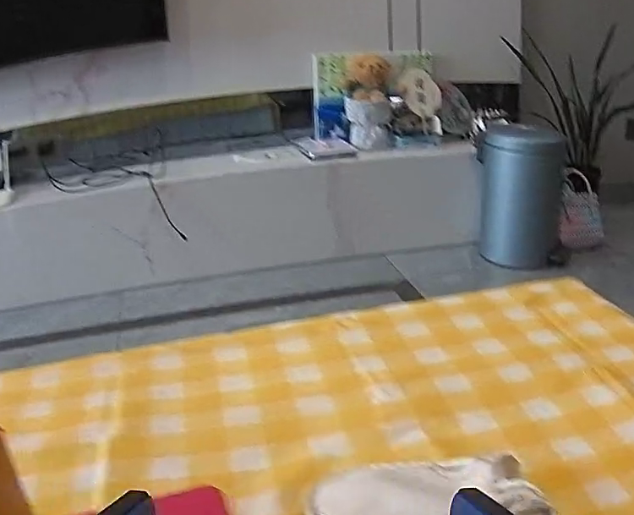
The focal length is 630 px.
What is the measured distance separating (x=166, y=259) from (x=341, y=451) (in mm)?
1351

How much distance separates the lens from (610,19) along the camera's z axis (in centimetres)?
209.5

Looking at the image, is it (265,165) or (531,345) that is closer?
(531,345)

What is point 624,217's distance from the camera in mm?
2212

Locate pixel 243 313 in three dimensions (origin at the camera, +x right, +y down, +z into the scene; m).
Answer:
(-0.183, 0.138, 1.577)

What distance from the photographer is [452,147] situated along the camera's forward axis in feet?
6.229

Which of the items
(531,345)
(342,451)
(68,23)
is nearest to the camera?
(342,451)

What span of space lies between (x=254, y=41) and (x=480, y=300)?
138.9cm

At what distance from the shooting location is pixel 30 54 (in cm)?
158.5

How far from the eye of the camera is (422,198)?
185.8 cm

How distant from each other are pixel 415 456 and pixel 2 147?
167.7cm

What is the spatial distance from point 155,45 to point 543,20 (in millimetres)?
1306

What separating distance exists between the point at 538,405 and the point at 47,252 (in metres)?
1.473

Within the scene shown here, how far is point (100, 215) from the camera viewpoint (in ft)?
5.393

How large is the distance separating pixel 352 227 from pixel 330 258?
4.46 inches

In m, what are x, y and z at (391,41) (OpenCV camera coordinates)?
(0.236, -0.694, 1.930)

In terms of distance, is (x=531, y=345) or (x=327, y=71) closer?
(x=531, y=345)

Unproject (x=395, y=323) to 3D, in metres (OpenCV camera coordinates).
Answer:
(0.080, 0.067, 0.645)

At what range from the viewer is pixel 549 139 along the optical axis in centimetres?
167.2

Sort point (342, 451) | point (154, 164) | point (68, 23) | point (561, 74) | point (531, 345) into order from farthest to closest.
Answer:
point (561, 74) > point (154, 164) > point (68, 23) > point (531, 345) > point (342, 451)

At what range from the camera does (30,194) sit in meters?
1.652

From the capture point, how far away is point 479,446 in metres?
0.458

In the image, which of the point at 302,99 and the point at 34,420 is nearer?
the point at 34,420
